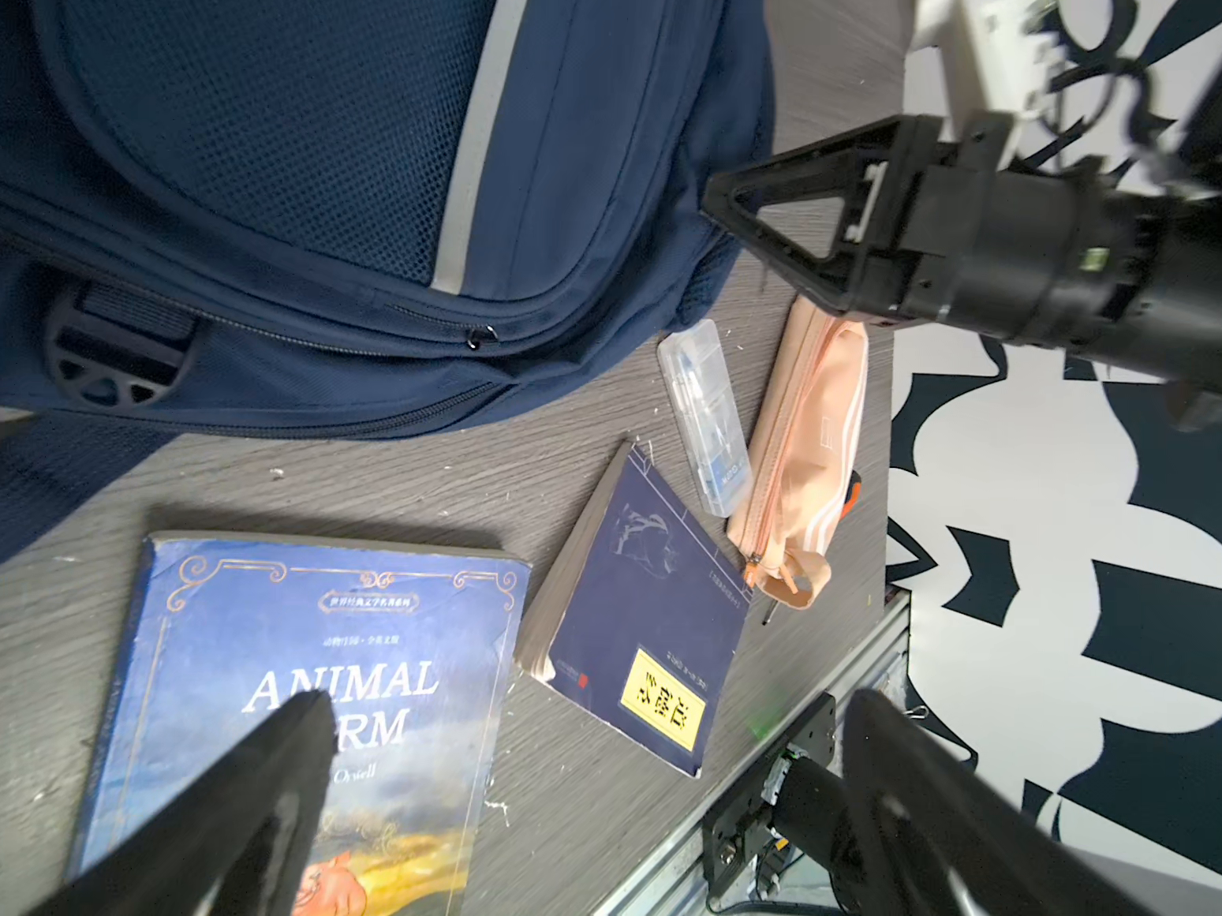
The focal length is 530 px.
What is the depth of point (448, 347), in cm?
19.5
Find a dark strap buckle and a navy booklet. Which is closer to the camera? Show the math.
Dark strap buckle: at (115, 365), depth: about 14.3 cm
Navy booklet: at (263, 618), depth: about 19.0 cm
Comparison: 14.3 < 19.0
Closer to the camera: dark strap buckle
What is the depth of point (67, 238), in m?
0.124
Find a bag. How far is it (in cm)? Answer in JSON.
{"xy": [315, 203], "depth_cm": 14.6}
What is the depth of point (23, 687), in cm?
16.0
